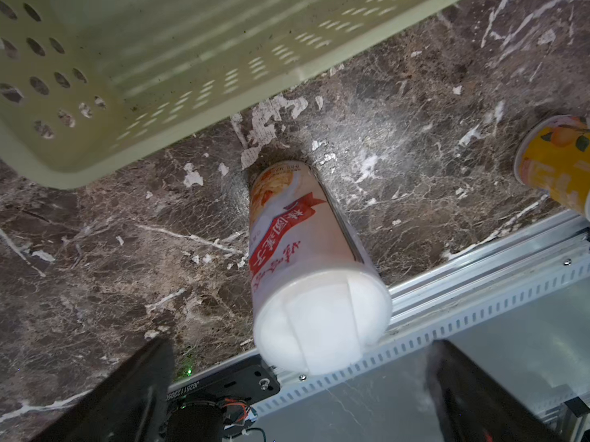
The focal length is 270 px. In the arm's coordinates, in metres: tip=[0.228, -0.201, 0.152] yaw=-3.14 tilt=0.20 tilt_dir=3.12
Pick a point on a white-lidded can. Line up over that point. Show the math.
White-lidded can: at (320, 293)
Spot straight below the gripper: (289, 303)
Gap right in the picture ≈ 0.013 m
Gap up in the picture ≈ 0.003 m
Picture right, in the arm's axes = (cos(yaw), sin(yaw)) = (cos(-3.14), sin(-3.14)) = (-1.000, -0.002)
Picture up, in the arm's axes = (-sin(yaw), cos(yaw)) = (0.002, -1.000)
Move = gap right × picture right + gap up × picture up = 0.013 × (-1.000, -0.002) + 0.003 × (0.002, -1.000) = (-0.013, -0.003) m
Target = tip + move = (0.228, -0.201) + (-0.013, -0.003) = (0.215, -0.204) m
Length of the move = √((-0.013)² + (-0.003)²) = 0.013 m
Lined up already (within 0.02 m)? 0.013 < 0.02, so yes
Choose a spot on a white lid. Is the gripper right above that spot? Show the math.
White lid: at (322, 320)
Spot straight below the gripper: (289, 303)
Gap right in the picture ≈ 0.014 m
Gap up in the picture ≈ -0.010 m
Picture right, in the arm's axes = (cos(yaw), sin(yaw)) = (cos(-3.14), sin(-3.14)) = (-1.000, -0.002)
Picture up, in the arm's axes = (-sin(yaw), cos(yaw)) = (0.002, -1.000)
Move = gap right × picture right + gap up × picture up = 0.014 × (-1.000, -0.002) + (-0.010) × (0.002, -1.000) = (-0.014, 0.010) m
Target = tip + move = (0.228, -0.201) + (-0.014, 0.010) = (0.214, -0.191) m
Length of the move = √((-0.014)² + 0.010²) = 0.017 m
Lined up (within 0.02 m)? 0.017 < 0.02, so yes
